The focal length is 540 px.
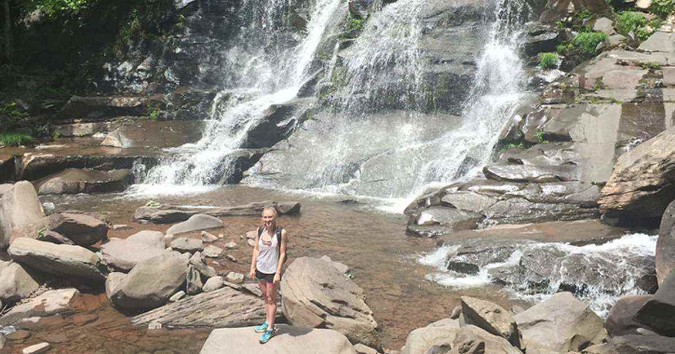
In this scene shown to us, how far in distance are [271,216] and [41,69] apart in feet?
78.4

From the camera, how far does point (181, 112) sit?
22.4 metres

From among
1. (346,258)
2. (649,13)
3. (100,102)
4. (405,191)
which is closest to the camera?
(346,258)

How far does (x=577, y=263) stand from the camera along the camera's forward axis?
8648mm

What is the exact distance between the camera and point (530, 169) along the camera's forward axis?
497 inches

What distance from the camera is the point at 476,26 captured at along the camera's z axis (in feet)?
66.9

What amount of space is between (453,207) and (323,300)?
5890 millimetres

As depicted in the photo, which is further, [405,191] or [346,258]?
[405,191]

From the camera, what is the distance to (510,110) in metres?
16.8

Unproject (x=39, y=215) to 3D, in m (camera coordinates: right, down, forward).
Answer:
(-5.94, 0.76, 10.77)

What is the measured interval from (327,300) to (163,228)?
648 cm

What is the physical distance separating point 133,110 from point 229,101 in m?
3.97

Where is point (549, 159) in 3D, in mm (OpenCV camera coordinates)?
(5058, -416, 12883)

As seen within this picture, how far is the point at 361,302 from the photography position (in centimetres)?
784

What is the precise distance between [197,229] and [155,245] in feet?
6.47

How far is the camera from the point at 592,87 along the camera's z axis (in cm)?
1540

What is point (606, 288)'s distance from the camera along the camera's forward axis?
8.19 m

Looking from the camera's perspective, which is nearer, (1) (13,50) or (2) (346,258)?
(2) (346,258)

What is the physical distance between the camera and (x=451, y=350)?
5.51 meters

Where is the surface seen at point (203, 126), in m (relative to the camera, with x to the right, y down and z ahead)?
(-5.40, -2.04, 21.72)

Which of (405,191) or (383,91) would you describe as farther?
(383,91)

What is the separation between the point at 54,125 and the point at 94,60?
17.8 feet

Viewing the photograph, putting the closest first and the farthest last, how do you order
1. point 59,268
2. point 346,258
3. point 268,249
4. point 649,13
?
1. point 268,249
2. point 59,268
3. point 346,258
4. point 649,13
